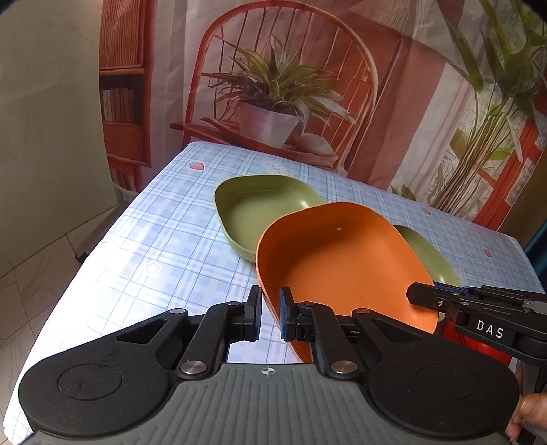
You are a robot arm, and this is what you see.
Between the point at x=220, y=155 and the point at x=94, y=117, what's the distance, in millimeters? 624 mm
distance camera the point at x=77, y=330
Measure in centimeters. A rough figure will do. 18 cm
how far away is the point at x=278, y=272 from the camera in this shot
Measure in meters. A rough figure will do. 0.19 m
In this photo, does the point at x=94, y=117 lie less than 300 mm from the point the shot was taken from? no
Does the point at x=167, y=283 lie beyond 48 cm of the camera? no
